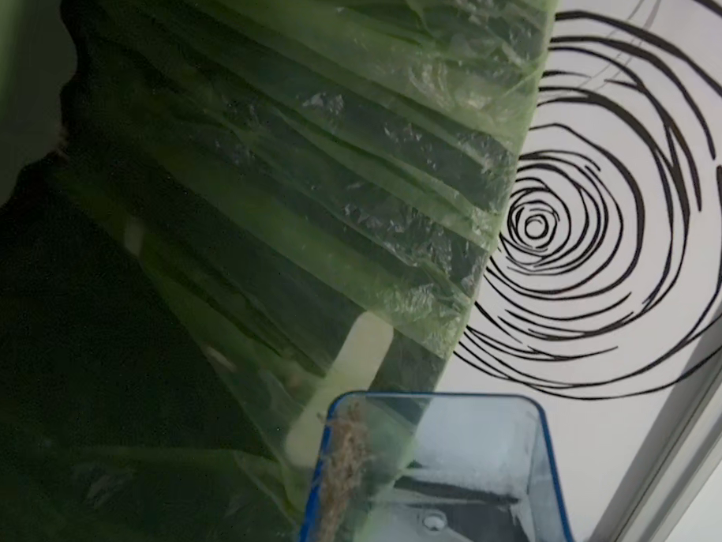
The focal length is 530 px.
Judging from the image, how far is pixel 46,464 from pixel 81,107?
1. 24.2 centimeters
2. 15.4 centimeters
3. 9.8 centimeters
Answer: 2
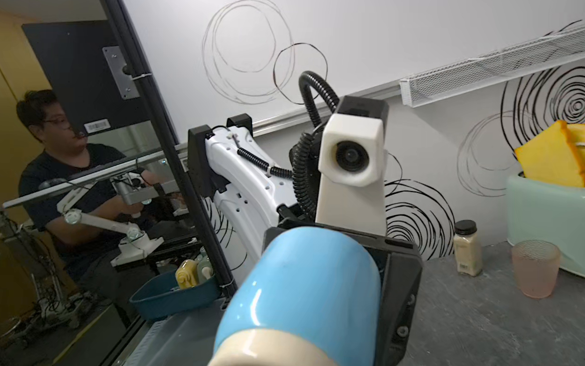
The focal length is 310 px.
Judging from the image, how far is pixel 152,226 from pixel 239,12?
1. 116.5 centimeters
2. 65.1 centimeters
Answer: 1
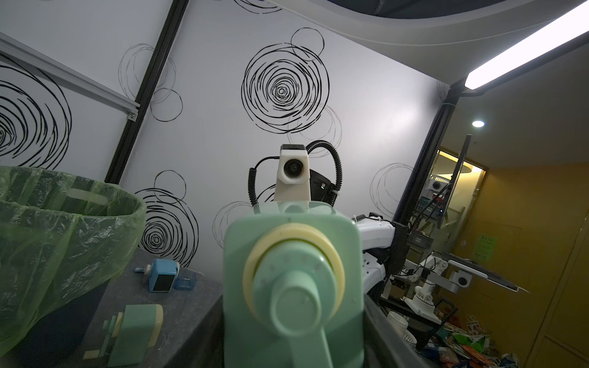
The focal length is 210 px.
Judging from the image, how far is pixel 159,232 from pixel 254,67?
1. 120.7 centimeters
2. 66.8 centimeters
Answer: 2
